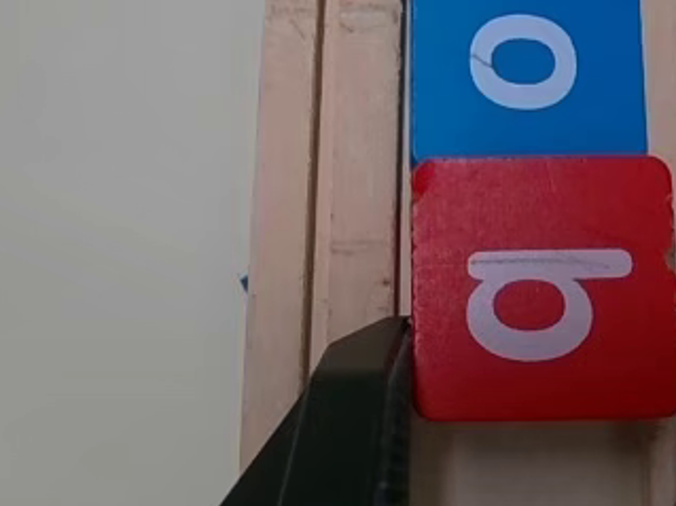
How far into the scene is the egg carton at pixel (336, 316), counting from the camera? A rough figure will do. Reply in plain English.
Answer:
No egg carton in view, so I can't say.
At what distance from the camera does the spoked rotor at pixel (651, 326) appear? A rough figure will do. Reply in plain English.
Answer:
I can't find the spoked rotor in this picture.
How much distance separates the camera from the wooden tray at pixel (321, 183)? A rough figure will do. Reply in plain English.
Answer:
From where the picture was taken, the wooden tray at pixel (321, 183) is about 12 centimeters away.
